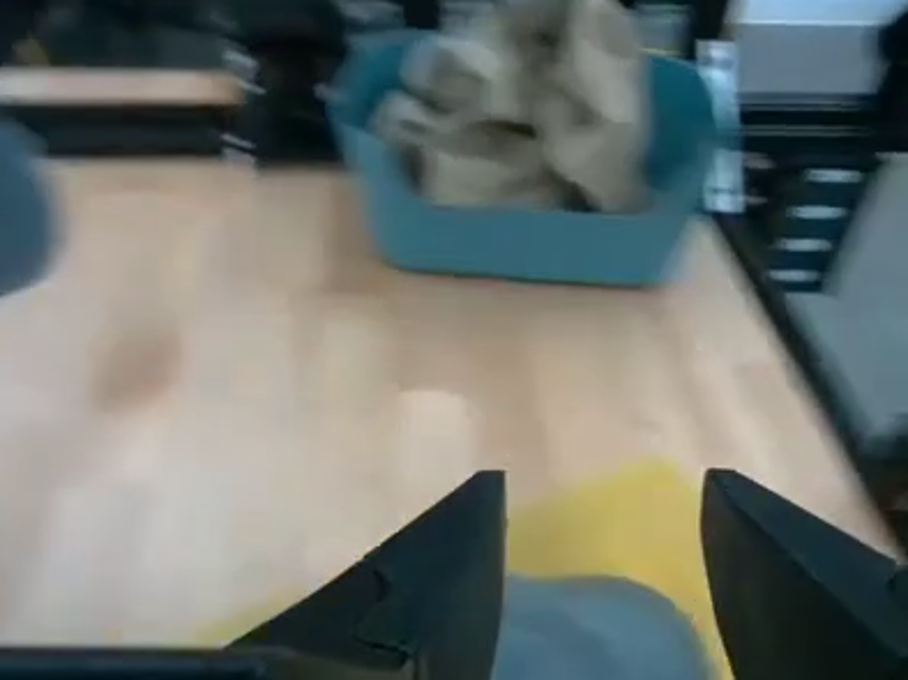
Q: Can you tell me which way the gripper should slide sideways to line up with the cloth seen at column 515, row 127?
A: left
Q: Measured from the camera's view, what's the offset of the blue bin seen at column 540, row 245 from the cloth seen at column 515, row 127 in left/right, up/down and forward/back? [cm] Round it.
A: 2 to the right / 8 down / 3 forward
